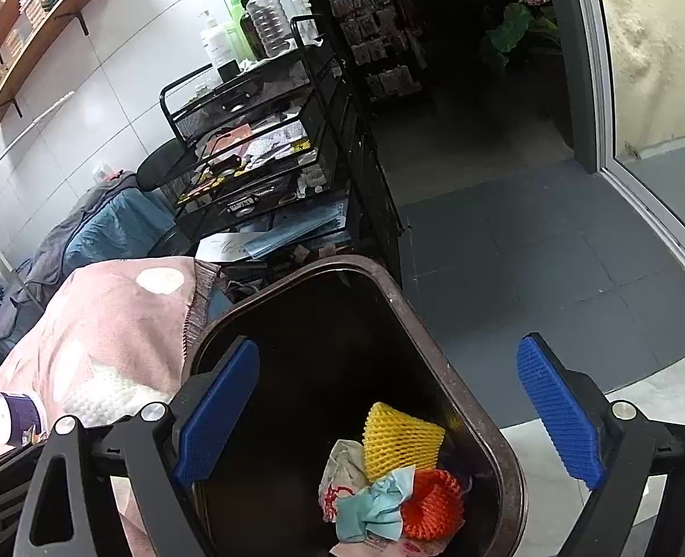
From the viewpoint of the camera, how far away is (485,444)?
0.163 meters

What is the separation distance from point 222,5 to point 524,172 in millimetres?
1419

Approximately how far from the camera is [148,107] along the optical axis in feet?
3.653

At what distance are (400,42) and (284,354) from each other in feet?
10.004

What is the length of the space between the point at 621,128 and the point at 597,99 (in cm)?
15.6

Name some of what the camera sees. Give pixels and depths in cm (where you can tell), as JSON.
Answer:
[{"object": "bin", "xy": [422, 338], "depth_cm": 23.3}, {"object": "yellow foam net", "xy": [399, 434]}, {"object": "orange foam net", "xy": [433, 502]}, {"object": "teal paper scrap", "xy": [376, 505], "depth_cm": 30.7}]

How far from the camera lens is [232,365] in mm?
101

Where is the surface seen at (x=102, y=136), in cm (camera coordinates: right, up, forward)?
(-108.1, 57.7, 119.3)

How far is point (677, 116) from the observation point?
0.857m

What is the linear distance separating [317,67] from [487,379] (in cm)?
83.7

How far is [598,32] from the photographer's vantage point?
0.731 meters

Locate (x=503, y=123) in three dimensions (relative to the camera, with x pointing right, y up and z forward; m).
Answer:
(0.954, 0.925, 1.809)

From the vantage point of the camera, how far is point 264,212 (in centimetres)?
61.9

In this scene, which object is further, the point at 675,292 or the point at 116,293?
the point at 675,292

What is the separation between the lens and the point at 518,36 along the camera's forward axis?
1.256 m

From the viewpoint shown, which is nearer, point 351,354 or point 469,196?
point 351,354

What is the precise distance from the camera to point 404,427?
14.25 inches

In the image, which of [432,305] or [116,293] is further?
[432,305]
